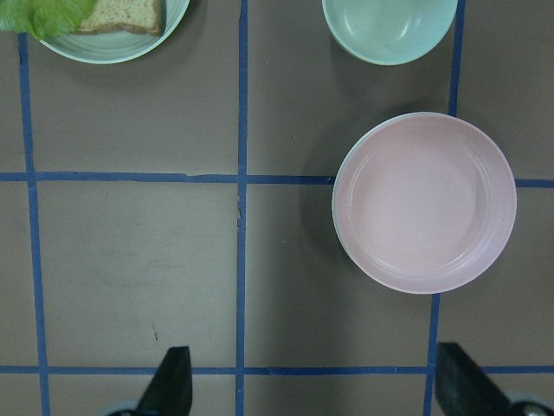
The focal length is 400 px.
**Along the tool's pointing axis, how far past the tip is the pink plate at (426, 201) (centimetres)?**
32.0

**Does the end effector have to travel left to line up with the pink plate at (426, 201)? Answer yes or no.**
no

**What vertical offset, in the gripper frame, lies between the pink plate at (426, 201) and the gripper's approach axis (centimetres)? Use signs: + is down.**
-3.1

